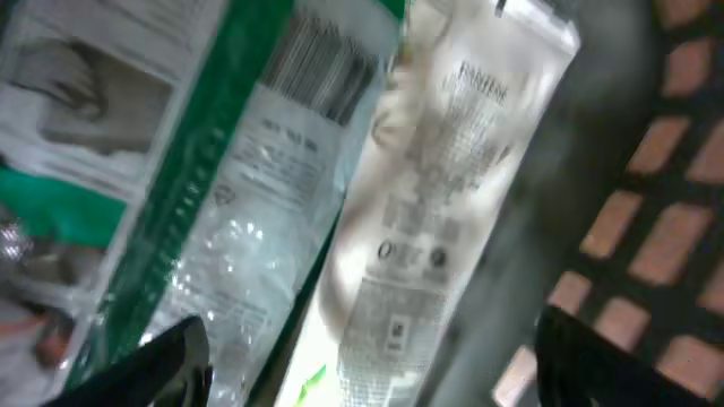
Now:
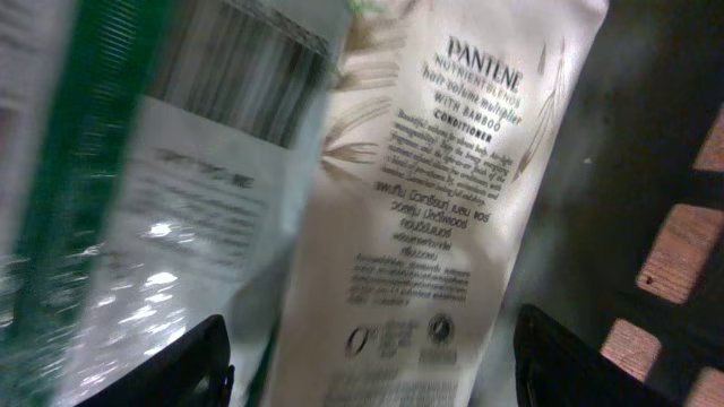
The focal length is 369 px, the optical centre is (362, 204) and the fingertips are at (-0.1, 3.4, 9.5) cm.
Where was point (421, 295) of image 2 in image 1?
[427, 232]
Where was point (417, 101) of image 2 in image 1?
[438, 102]
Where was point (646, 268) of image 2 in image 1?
[586, 240]
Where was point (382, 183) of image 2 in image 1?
[410, 153]
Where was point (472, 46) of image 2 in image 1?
[476, 68]
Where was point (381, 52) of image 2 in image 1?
[416, 69]
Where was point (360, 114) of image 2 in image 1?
[400, 107]
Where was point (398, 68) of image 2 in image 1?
[427, 80]
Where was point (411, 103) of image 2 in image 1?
[433, 103]
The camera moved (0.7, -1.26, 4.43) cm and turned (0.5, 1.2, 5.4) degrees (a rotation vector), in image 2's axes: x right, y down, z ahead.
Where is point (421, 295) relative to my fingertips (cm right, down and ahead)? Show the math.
Match in image 1: (427, 232)
Lens distortion: small
With the camera's turn undone = (427, 232) rotated by (-0.5, -1.2, -5.4) degrees = (422, 229)
Disparity in y = 229 - 295 = -66 px
Pixels from centre = 229 - 204 = 25 px
Depth = (focal length * move down - pixels from centre * move ahead) / disparity = (369 * (-1.26) - 25 * 4.43) / (-66) = (-464.94 - 110.75) / (-66) = -575.69 / (-66) = 8.7 cm
Right of the camera = (x - centre x) * depth / focal length = (421 - 362) * 8.7 / 369 = 1.4 cm
Down from the camera = (y - centre y) * depth / focal length = (295 - 204) * 8.7 / 369 = 2.1 cm
From the fingertips = (right, down, depth) - fingertips = (1.4, 2.1, 8.7) - (-0.1, 3.4, 9.5) = (1.5, -1.3, -0.8) cm
Would closing now pinch that exact spot? maybe
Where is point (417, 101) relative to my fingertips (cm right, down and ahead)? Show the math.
Match in image 1: (438, 102)
Lens distortion: small
With the camera's turn undone = (438, 102) rotated by (-0.5, -1.2, -5.4) degrees = (420, 100)
Disparity in x = 420 - 417 = 3 px, too small to triangulate
Depth: about 8.8 cm
Right of the camera = (x - centre x) * depth / focal length = (417 - 362) * 8.8 / 369 = 1.3 cm
Down from the camera = (y - centre y) * depth / focal length = (101 - 204) * 8.8 / 369 = -2.5 cm
From the fingertips = (right, down, depth) - fingertips = (1.3, -2.5, 8.8) - (-0.1, 3.4, 9.5) = (1.4, -5.9, -0.7) cm
Would closing now pinch that exact spot? no
